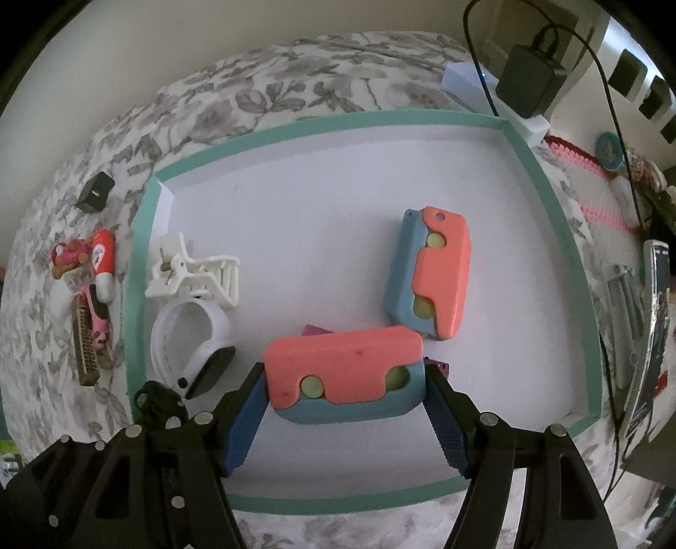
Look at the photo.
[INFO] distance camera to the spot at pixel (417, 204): 16 centimetres
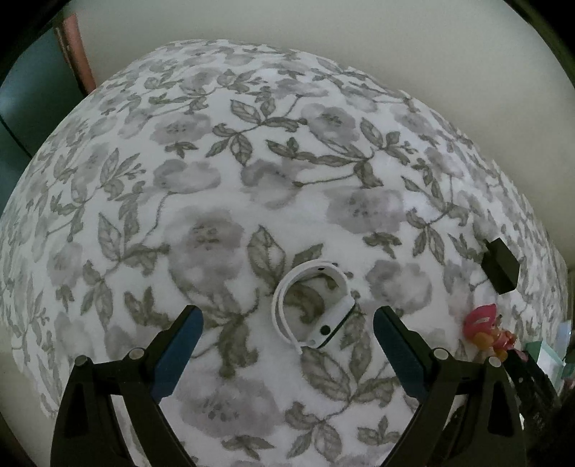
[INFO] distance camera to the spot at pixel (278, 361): 14 centimetres
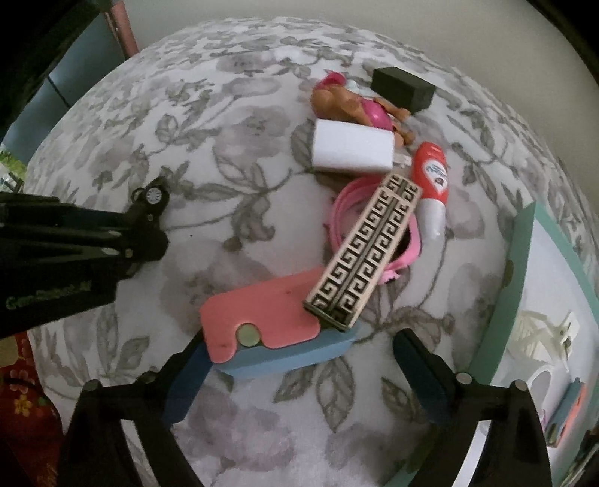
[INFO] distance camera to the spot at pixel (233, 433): 10 centimetres
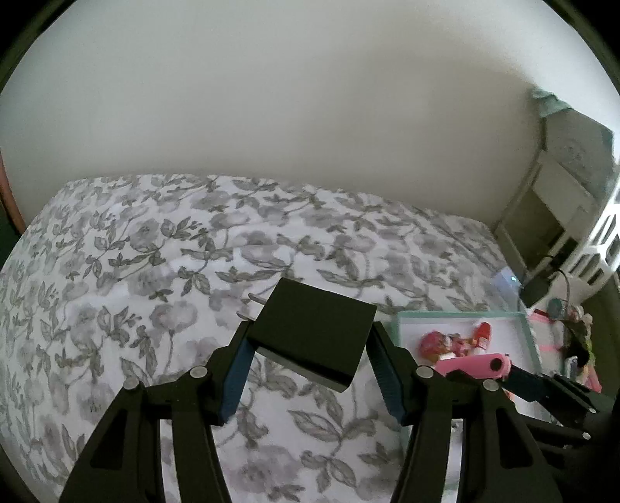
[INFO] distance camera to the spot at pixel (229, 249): 34 centimetres
